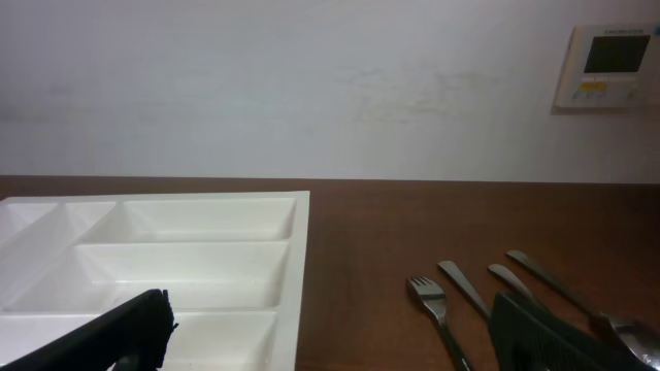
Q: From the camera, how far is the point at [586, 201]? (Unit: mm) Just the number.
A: 555
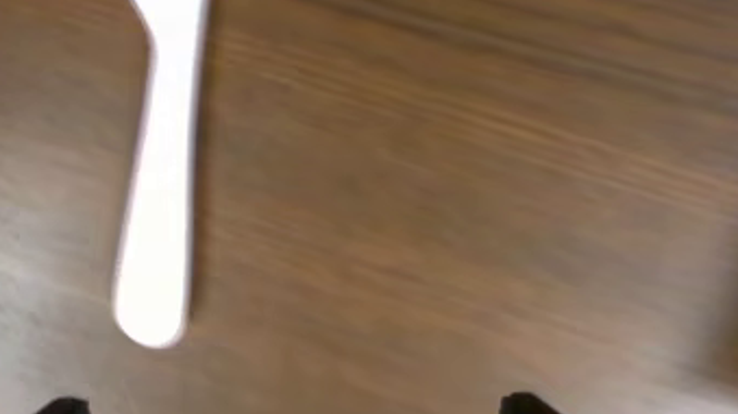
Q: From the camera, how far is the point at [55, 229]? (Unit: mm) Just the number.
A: 210
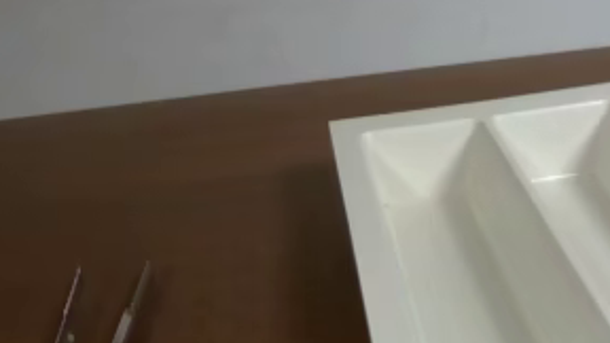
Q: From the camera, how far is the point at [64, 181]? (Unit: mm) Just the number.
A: 512
